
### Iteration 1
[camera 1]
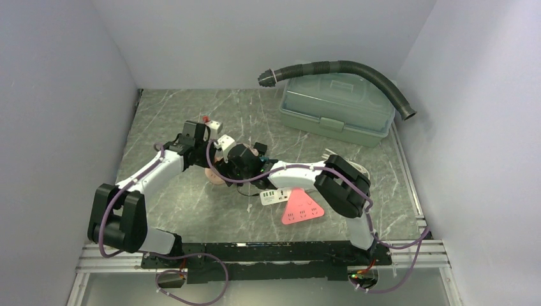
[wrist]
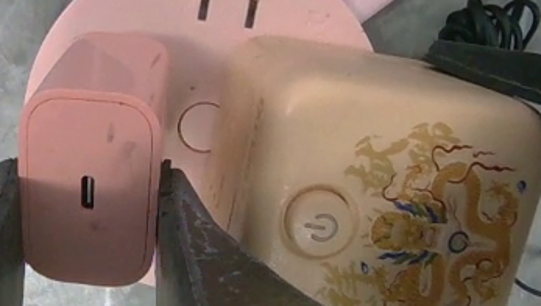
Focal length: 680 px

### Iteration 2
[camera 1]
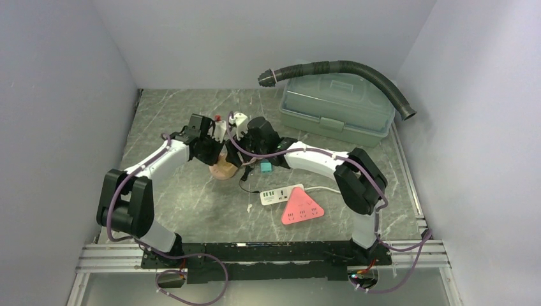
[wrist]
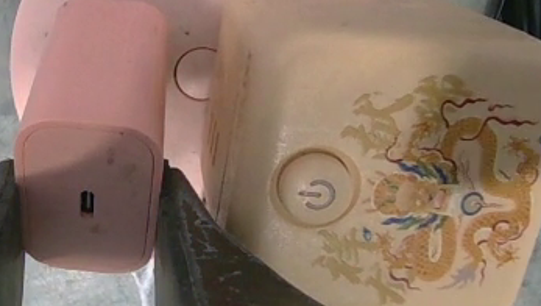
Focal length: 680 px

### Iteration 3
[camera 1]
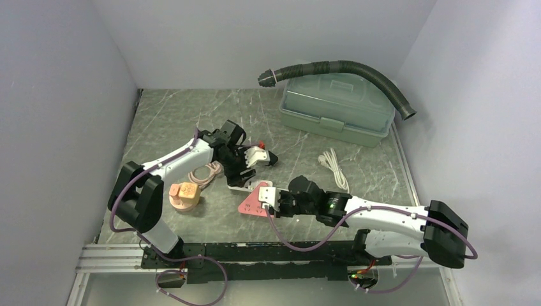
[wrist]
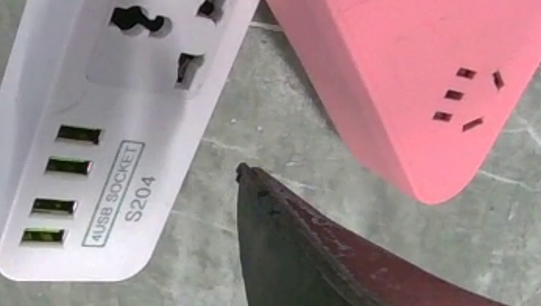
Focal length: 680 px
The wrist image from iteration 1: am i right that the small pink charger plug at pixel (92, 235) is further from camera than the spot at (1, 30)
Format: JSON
{"answer": false}
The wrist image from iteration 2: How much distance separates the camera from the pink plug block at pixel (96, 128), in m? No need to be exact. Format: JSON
{"answer_m": 0.12}
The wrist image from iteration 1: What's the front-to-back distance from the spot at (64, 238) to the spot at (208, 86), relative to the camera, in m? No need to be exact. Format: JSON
{"answer_m": 0.05}
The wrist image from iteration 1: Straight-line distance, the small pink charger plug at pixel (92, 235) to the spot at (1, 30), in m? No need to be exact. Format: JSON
{"answer_m": 0.10}
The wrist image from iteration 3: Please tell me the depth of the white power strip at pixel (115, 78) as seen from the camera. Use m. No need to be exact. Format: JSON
{"answer_m": 0.16}
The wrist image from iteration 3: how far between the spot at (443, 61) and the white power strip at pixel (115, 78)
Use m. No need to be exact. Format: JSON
{"answer_m": 0.08}
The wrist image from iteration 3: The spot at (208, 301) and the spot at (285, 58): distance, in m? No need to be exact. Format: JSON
{"answer_m": 0.09}
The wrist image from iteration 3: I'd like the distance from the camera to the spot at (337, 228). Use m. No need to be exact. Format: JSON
{"answer_m": 0.11}
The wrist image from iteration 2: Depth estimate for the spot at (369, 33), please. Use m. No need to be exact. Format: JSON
{"answer_m": 0.12}
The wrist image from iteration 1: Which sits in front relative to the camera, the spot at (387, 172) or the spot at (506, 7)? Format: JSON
{"answer": "spot at (387, 172)"}
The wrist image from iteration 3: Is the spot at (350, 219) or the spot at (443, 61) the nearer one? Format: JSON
{"answer": "spot at (443, 61)"}
